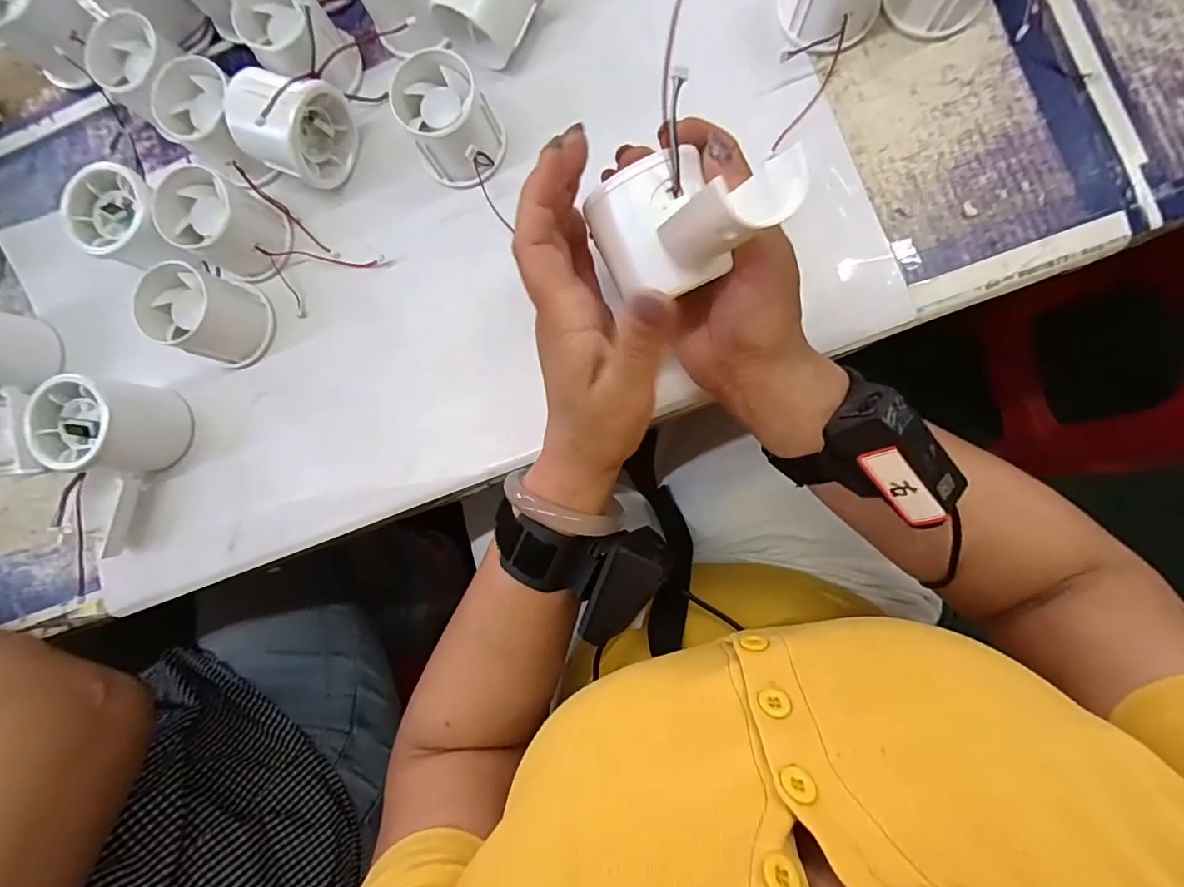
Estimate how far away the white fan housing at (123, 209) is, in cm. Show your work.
Edge pixels: (65, 186), (198, 261)
Real size: about 10.1 cm
Apparent size = sqrt((198 - 65)^2 + (261 - 186)^2) = 153 px
Focal length: about 510 px
Distance = focal length * real size / apparent size = 510 * 10.1 / 153 = 33.7 cm
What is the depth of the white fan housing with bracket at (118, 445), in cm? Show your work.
Edge pixels: (108, 380), (108, 557)
Real size: about 11.4 cm
Apparent size = 557 - 380 = 177 px
Distance = focal length * real size / apparent size = 510 * 11.4 / 177 = 32.8 cm
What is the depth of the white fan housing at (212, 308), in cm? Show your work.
Edge pixels: (135, 289), (274, 336)
Real size: about 9.4 cm
Apparent size = sqrt((274 - 135)^2 + (336 - 289)^2) = 147 px
Distance = focal length * real size / apparent size = 510 * 9.4 / 147 = 32.6 cm
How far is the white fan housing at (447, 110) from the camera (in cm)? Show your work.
Edge pixels: (412, 55), (487, 177)
Real size: about 8.8 cm
Apparent size = sqrt((487 - 412)^2 + (177 - 55)^2) = 143 px
Distance = focal length * real size / apparent size = 510 * 8.8 / 143 = 31.4 cm
